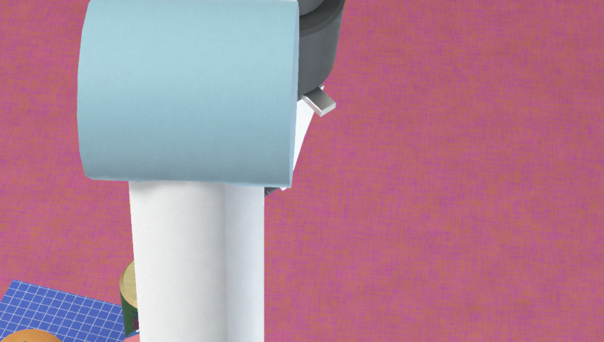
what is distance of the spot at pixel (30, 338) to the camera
Close to 1.33 m.

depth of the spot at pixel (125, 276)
Looks like 1.33 m.

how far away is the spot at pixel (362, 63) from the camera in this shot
Estimated at 2.73 m.

